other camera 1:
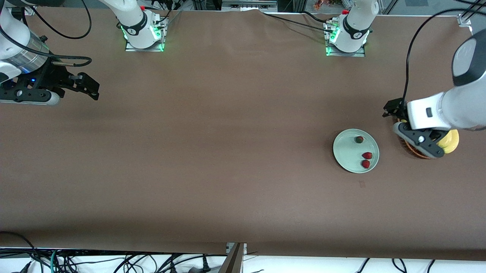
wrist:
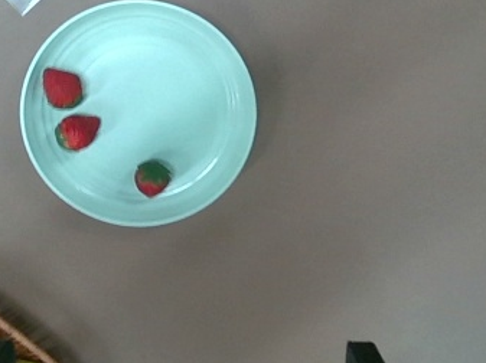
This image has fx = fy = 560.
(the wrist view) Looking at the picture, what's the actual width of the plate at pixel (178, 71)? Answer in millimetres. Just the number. 200
